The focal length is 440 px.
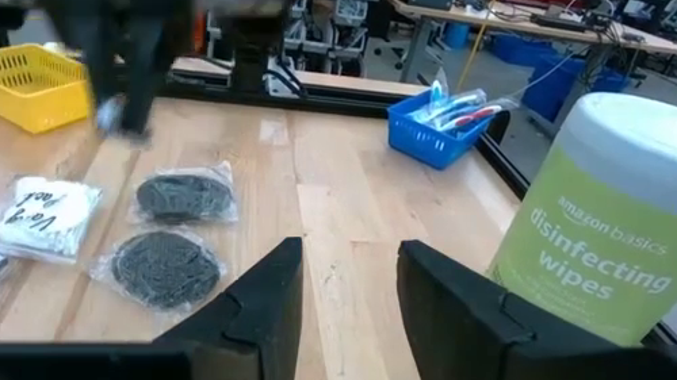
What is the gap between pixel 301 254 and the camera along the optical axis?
0.331ft

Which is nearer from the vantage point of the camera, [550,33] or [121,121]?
[121,121]

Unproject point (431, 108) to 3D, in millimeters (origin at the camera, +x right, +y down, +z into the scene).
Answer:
(135, -120, 654)

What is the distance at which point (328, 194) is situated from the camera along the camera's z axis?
1.694 feet

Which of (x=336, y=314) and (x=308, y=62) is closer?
(x=336, y=314)

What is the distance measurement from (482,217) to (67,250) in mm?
445

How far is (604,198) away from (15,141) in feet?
1.860

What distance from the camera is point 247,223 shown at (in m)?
0.443

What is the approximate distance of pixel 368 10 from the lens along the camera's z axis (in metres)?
2.186

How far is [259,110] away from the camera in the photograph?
0.662 metres

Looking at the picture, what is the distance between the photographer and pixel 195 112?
61.7 cm

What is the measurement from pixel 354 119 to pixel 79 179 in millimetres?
408

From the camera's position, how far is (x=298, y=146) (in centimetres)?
59.4

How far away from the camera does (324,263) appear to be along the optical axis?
41.8 centimetres

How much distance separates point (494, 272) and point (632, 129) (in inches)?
5.57

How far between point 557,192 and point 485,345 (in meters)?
0.242

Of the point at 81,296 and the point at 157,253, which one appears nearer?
the point at 81,296

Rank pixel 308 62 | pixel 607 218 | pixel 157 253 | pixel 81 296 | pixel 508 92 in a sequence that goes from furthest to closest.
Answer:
pixel 508 92 → pixel 308 62 → pixel 157 253 → pixel 81 296 → pixel 607 218

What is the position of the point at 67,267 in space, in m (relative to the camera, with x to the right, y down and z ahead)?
(-0.226, 0.064, 0.347)

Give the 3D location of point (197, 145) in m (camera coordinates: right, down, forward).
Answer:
(-0.181, -0.057, 0.545)

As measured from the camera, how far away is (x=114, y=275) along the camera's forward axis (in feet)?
1.150

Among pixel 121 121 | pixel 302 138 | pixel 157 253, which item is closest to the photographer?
pixel 121 121

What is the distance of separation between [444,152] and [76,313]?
466 millimetres
